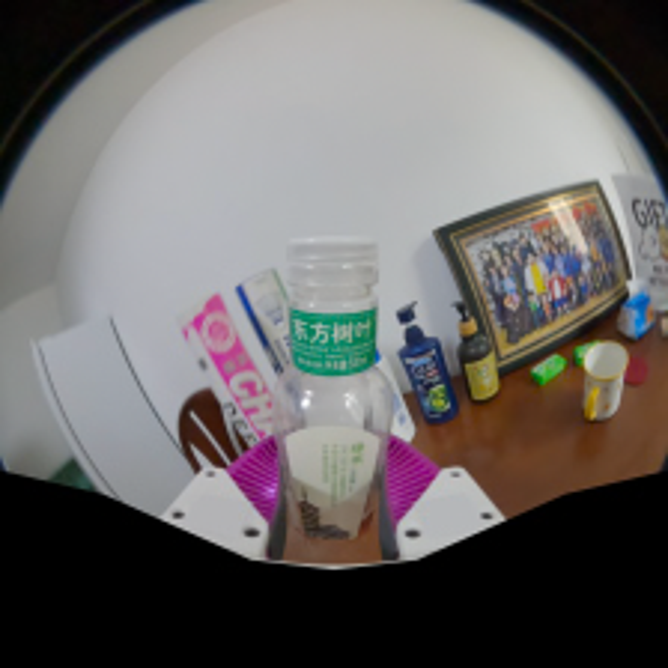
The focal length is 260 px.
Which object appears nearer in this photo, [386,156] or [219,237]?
[386,156]

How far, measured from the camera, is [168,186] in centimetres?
63.8

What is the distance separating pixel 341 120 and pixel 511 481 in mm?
791

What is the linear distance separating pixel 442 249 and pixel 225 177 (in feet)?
1.969

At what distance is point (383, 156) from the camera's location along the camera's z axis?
48.8 cm

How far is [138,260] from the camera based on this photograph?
0.761 metres

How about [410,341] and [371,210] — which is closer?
[410,341]

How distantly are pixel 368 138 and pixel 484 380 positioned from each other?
58.0cm

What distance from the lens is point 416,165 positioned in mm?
478

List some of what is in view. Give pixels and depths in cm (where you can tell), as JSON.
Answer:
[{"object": "bottle", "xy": [335, 353]}, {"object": "tabletop", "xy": [553, 448]}, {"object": "cup", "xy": [606, 380]}, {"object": "wall", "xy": [329, 135], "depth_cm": 49.6}]

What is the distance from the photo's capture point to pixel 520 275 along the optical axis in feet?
1.456

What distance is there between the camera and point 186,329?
27.3 cm

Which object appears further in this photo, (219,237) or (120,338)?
(120,338)

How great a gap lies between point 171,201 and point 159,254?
193 millimetres

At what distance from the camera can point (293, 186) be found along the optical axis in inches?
21.90

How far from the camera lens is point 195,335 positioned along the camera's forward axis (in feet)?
0.895

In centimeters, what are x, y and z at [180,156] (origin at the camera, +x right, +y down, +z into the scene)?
(-52.4, -59.4, 59.7)

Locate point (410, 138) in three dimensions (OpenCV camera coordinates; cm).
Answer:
(17.2, -44.8, 45.7)
